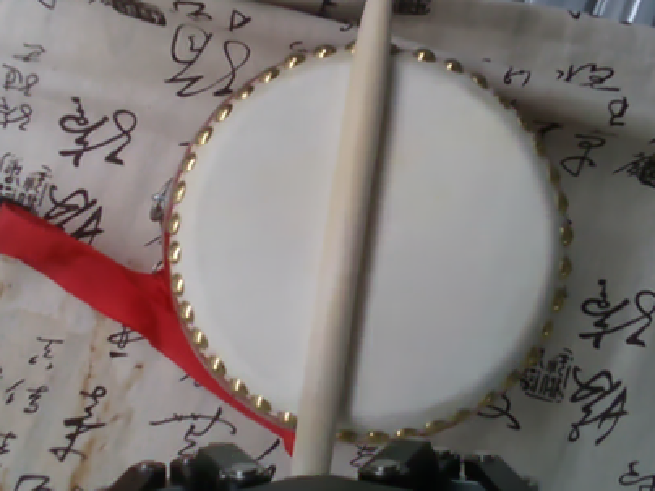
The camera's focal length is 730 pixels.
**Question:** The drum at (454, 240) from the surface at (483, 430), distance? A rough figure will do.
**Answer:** 16 centimetres

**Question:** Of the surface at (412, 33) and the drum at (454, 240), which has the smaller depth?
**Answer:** The drum at (454, 240)

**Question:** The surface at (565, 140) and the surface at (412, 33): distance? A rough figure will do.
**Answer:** 10 centimetres

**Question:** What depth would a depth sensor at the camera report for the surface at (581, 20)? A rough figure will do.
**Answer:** 40 centimetres

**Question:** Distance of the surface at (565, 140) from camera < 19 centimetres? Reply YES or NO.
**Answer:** NO

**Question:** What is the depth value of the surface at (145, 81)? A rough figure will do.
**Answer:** 40 centimetres

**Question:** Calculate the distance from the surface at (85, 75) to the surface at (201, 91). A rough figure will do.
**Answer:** 6 centimetres

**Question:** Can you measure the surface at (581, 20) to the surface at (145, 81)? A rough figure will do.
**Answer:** 24 centimetres

